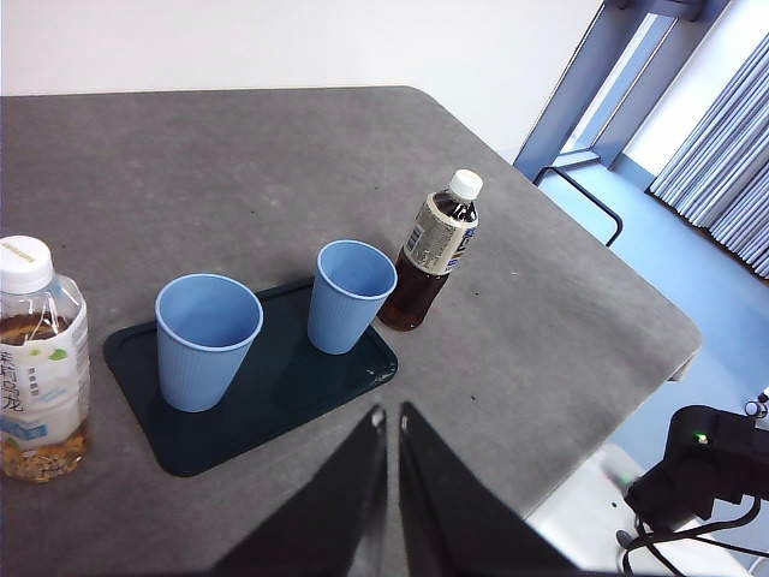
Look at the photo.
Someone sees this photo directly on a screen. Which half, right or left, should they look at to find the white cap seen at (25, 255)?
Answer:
left
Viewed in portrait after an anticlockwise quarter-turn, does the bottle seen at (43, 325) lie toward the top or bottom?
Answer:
bottom
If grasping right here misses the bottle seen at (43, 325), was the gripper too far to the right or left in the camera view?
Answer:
right
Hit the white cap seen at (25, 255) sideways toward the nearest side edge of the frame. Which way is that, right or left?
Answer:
left
